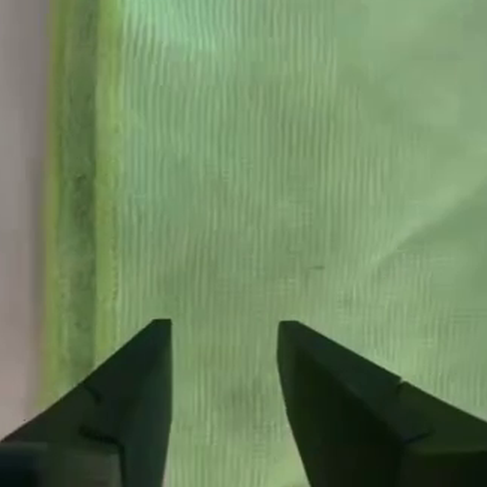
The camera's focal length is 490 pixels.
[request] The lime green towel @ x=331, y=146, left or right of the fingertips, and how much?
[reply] right by 29 millimetres
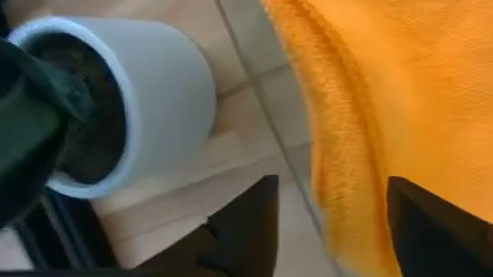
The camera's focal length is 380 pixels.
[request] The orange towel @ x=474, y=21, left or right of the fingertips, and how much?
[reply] right by 67 millimetres
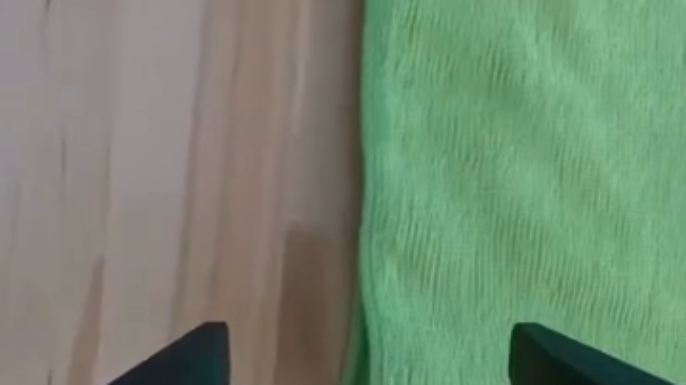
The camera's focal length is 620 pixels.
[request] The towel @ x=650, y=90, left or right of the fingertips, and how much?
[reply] right by 88 millimetres
